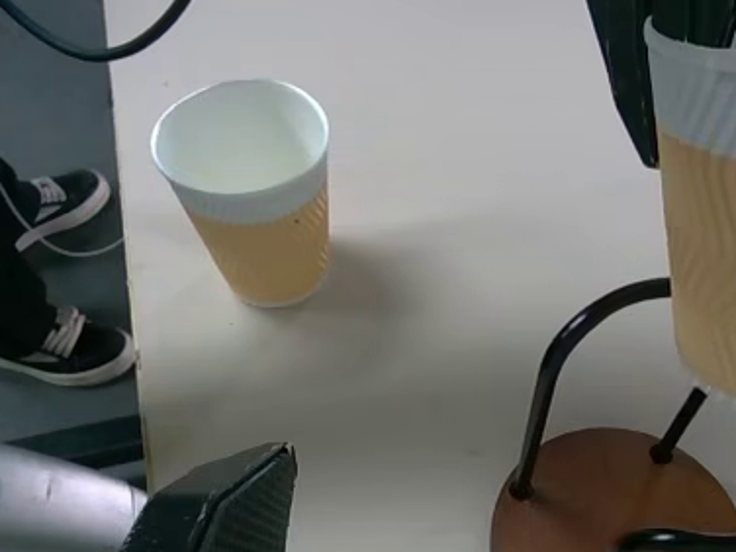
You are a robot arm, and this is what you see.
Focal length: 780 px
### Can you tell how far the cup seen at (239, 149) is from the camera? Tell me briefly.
35.1 cm.

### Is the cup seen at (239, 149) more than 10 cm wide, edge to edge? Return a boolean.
False

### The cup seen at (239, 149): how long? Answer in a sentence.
That's around 9.7 cm.

